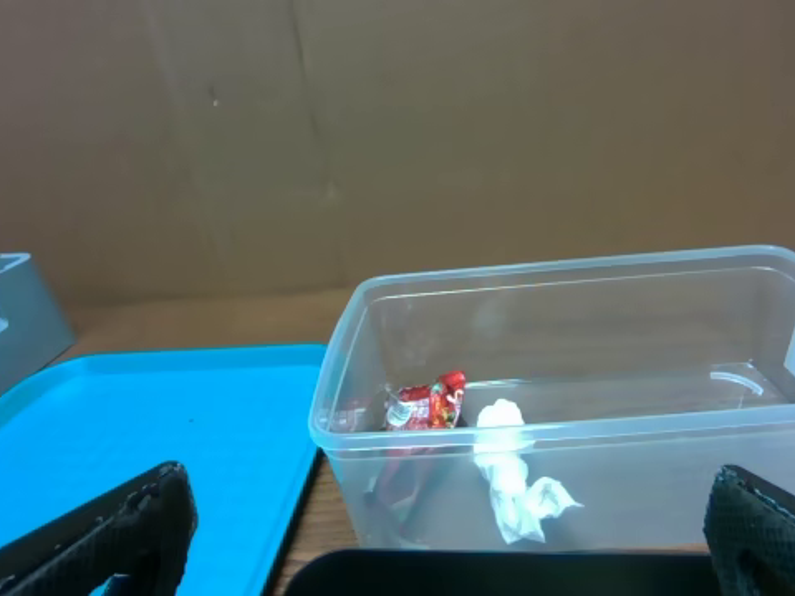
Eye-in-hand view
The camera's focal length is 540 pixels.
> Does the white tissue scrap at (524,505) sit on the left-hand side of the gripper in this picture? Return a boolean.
false
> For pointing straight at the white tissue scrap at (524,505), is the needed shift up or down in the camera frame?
down
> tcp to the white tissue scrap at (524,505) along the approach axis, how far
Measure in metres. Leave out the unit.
0.138
